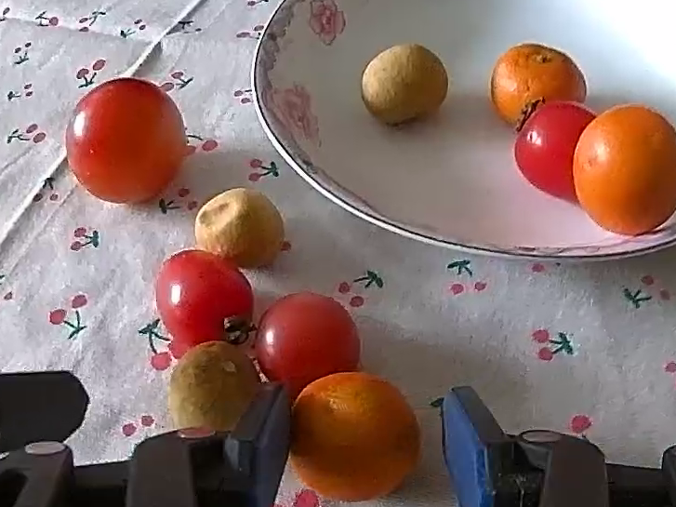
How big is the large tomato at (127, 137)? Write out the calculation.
Physical size ≈ 4.3 cm
Edge pixels: (101, 199), (152, 83)
Size in the image = √((152 - 101)² + (199 - 83)²) = 127 px
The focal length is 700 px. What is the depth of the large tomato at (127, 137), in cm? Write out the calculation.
Distance = focal length × physical size / size in the image = 700 × 4.3 / 127 = 23.7 cm
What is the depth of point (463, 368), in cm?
19.1
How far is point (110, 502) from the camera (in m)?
0.09
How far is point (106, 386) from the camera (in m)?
0.19
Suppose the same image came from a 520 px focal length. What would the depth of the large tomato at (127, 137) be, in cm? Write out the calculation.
Distance = focal length × physical size / size in the image = 520 × 4.3 / 127 = 17.6 cm
